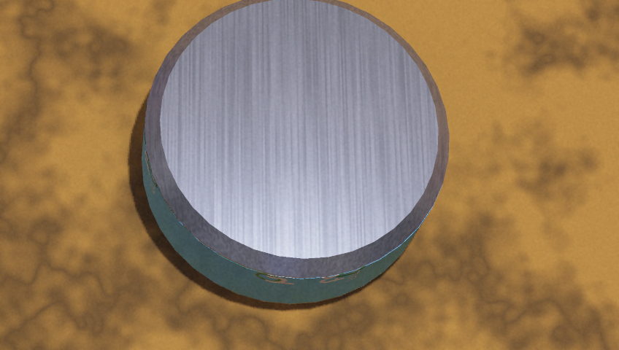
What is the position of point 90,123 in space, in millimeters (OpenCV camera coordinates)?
(-65, -15, 432)

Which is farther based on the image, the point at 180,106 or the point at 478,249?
the point at 478,249

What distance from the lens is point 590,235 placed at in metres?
0.440

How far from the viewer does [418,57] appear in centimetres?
41.8

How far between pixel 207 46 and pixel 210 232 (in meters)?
0.054

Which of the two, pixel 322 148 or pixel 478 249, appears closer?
pixel 322 148

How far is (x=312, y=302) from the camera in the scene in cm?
41.7

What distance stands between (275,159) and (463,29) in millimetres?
94

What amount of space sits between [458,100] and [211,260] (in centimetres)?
10.0

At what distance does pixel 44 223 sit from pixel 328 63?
0.306 ft

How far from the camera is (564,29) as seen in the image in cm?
46.4

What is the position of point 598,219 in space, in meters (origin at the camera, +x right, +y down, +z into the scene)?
(0.087, 0.013, 0.443)

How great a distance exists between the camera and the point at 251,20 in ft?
1.350

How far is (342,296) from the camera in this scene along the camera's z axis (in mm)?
423

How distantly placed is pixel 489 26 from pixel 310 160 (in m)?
0.094

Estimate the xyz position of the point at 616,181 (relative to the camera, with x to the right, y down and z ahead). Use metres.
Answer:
(0.094, 0.002, 0.448)

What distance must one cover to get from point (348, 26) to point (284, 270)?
2.91 inches

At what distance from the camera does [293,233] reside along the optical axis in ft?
1.282

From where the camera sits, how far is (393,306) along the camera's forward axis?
424mm

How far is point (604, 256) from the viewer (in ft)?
1.439

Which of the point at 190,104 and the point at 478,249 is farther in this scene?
the point at 478,249
